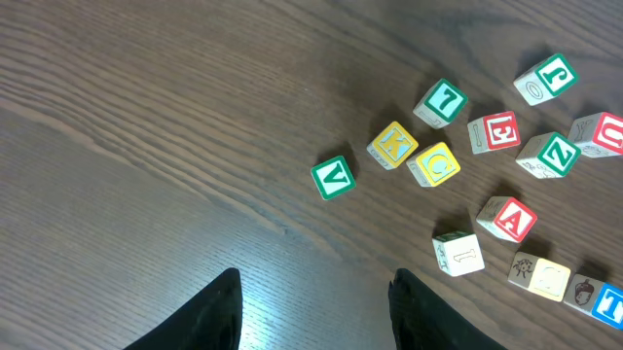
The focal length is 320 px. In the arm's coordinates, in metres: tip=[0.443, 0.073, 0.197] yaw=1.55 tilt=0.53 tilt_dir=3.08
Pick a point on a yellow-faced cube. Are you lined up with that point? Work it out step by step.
Yellow-faced cube: at (392, 146)
Going straight down, the gripper lands at: (306, 228)
Offset right in the picture ≈ 0.073 m
Offset up in the picture ≈ 0.073 m
Picture right, in the arm's axes = (cos(yaw), sin(yaw)) = (cos(1.55), sin(1.55)) = (0.021, 1.000)
Picture up, in the arm's axes = (-sin(yaw), cos(yaw)) = (-1.000, 0.021)
Move = offset right * picture right + offset up * picture up = 0.073 * (0.021, 1.000) + 0.073 * (-1.000, 0.021) = (-0.071, 0.075) m
Goal = tip + move = (0.443, 0.073) + (-0.071, 0.075) = (0.372, 0.148) m
Length of the move = sqrt((-0.071)^2 + 0.075^2) = 0.103 m
Lined up (within 0.02 m)? 0.103 >= 0.02, so no
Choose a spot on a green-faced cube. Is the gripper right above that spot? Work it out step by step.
Green-faced cube: at (548, 157)
Going straight down, the gripper lands at: (306, 228)
Offset right in the picture ≈ 0.209 m
Offset up in the picture ≈ 0.065 m
Picture right, in the arm's axes = (cos(yaw), sin(yaw)) = (cos(1.55), sin(1.55)) = (0.021, 1.000)
Picture up, in the arm's axes = (-sin(yaw), cos(yaw)) = (-1.000, 0.021)
Move = offset right * picture right + offset up * picture up = 0.209 * (0.021, 1.000) + 0.065 * (-1.000, 0.021) = (-0.061, 0.210) m
Goal = tip + move = (0.443, 0.073) + (-0.061, 0.210) = (0.382, 0.283) m
Length of the move = sqrt((-0.061)^2 + 0.210^2) = 0.219 m
Lined up (within 0.02 m)? 0.219 >= 0.02, so no
